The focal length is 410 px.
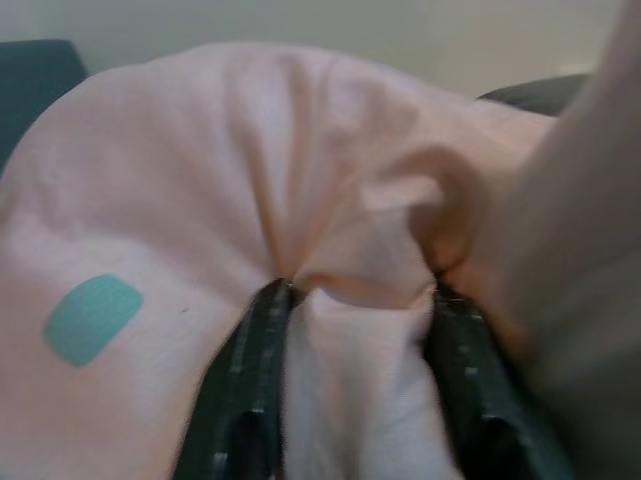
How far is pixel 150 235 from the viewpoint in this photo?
0.112 metres

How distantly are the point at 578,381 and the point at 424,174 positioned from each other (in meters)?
0.050

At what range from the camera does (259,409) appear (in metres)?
0.066

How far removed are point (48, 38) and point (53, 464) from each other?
1.044m

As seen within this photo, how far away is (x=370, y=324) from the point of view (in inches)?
3.26

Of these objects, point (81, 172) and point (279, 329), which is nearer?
point (279, 329)

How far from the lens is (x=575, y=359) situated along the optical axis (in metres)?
0.071

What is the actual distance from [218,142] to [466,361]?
8.5 centimetres

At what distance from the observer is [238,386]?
7.0 cm

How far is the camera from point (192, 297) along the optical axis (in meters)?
0.106

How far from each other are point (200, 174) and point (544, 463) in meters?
0.100

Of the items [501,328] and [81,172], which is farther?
[81,172]

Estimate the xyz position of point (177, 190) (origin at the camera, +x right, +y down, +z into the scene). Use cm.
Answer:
(-4.1, -1.4, 11.4)

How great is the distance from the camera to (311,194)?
0.110m

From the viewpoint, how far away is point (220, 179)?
0.113 m

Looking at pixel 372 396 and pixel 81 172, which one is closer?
pixel 372 396

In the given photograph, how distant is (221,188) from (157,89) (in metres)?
0.038

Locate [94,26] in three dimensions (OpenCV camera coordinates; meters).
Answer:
(-0.480, -0.446, 0.852)

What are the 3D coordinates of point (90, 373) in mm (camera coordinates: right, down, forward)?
(-52, 30, 91)

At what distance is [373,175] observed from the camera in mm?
97

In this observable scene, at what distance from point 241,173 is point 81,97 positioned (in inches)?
2.37
